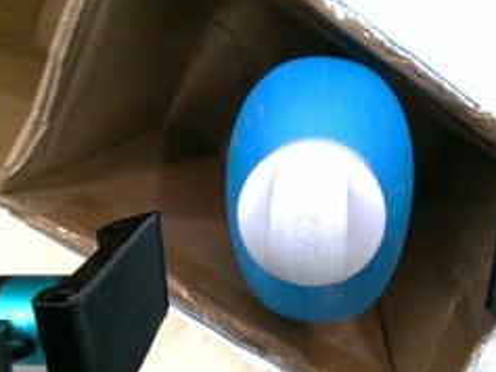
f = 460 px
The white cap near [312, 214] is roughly 3 cm across.
